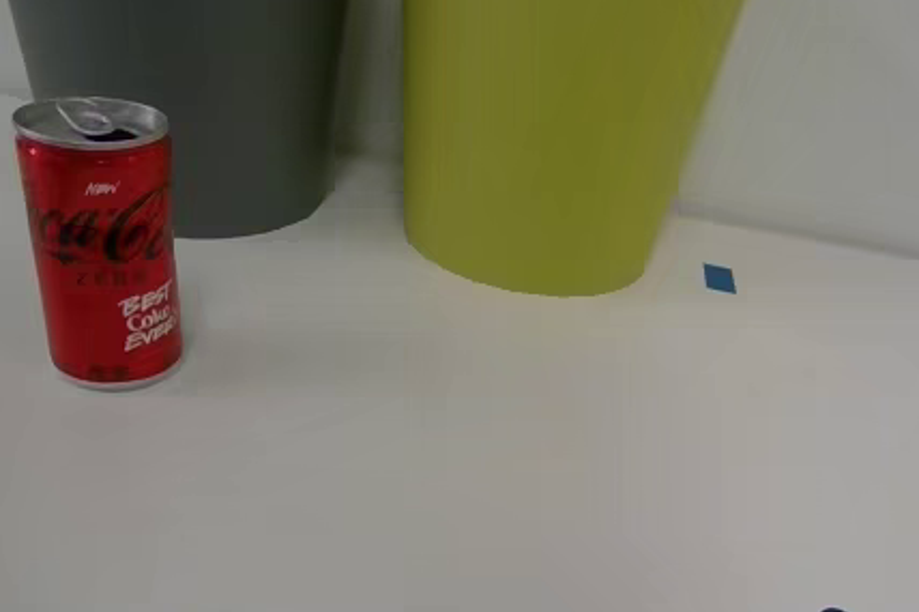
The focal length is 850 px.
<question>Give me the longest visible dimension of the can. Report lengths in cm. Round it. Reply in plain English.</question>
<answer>Estimated 11 cm.</answer>
